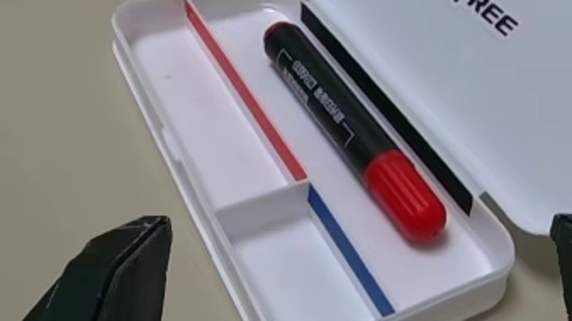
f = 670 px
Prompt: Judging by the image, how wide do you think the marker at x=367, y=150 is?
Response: 1.7 cm

